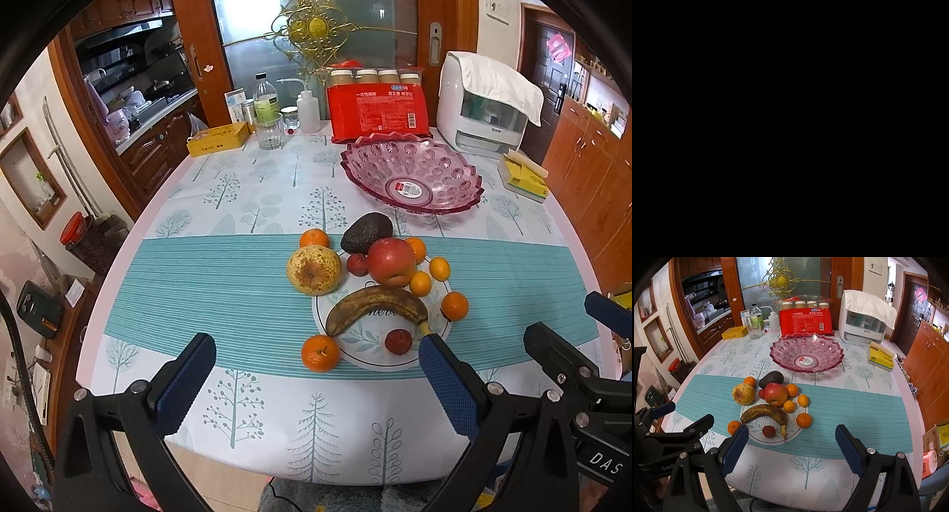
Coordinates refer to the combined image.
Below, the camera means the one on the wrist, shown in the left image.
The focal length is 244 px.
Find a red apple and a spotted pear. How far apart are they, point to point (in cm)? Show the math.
Red apple: at (391, 260), depth ≈ 29.3 cm
Spotted pear: at (315, 269), depth ≈ 29.9 cm
Gap across the image ≈ 9.7 cm
Depth gap = 29.9 − 29.3 = 0.6 cm
Total distance = √(gap across the image² + depth gap²) = √(9.7² + 0.6²) = 9.7 cm
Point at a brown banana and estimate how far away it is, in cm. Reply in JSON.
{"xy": [375, 297], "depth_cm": 29.3}
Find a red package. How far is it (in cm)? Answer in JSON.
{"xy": [380, 111], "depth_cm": 50.5}
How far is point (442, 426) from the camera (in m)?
0.21
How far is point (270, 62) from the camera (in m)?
0.55
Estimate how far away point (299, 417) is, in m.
0.24
